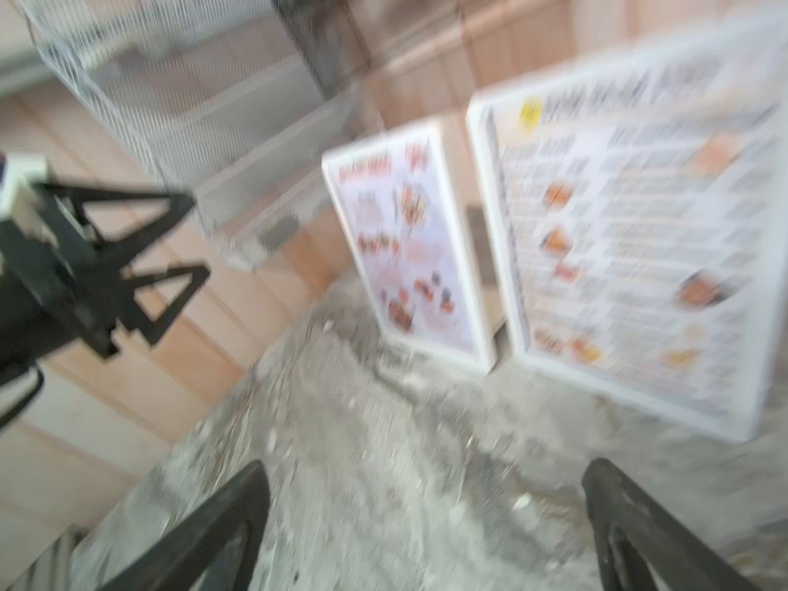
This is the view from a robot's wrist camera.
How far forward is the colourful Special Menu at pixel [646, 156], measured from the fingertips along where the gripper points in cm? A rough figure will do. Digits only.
12
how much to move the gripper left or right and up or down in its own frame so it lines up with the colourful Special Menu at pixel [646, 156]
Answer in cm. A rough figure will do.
11 right and 7 up
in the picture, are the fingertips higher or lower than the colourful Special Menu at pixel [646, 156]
lower
